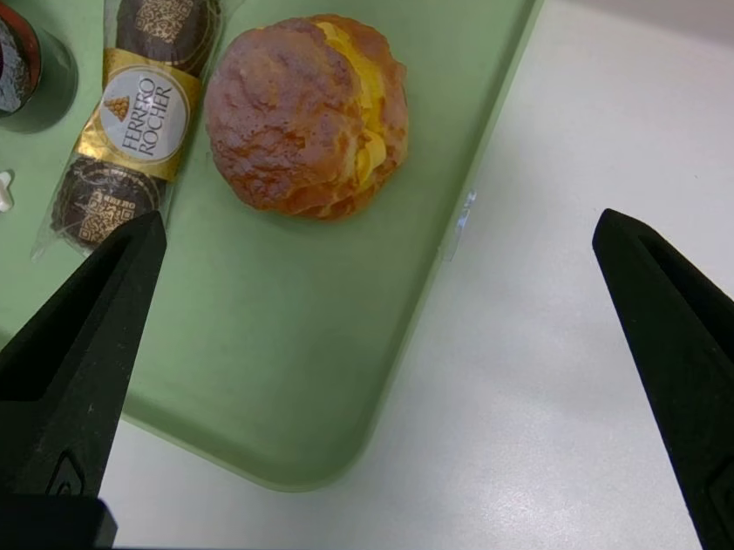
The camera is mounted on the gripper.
**Tell me: the snack at (x=307, y=112) or the green tray, which is nearer the camera?**
The snack.

**Judging by the image, how wide do you think the snack at (x=307, y=112) is?**
7.1cm.

